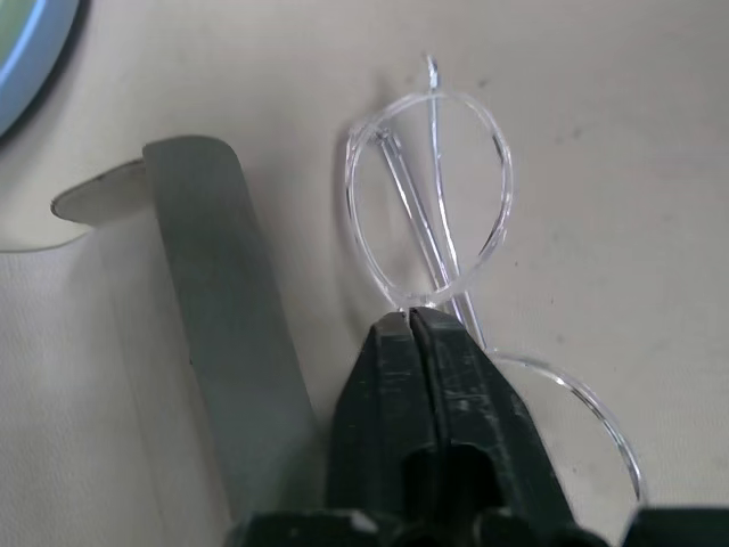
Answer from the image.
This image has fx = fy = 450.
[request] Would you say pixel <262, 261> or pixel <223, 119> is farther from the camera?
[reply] pixel <223, 119>
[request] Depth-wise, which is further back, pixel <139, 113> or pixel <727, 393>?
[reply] pixel <139, 113>
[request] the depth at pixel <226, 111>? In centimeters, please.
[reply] about 15.2 cm
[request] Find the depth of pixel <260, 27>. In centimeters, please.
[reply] about 15.6 cm
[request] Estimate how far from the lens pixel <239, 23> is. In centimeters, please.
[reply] about 15.8 cm
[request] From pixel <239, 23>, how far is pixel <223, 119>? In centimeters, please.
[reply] about 3.7 cm
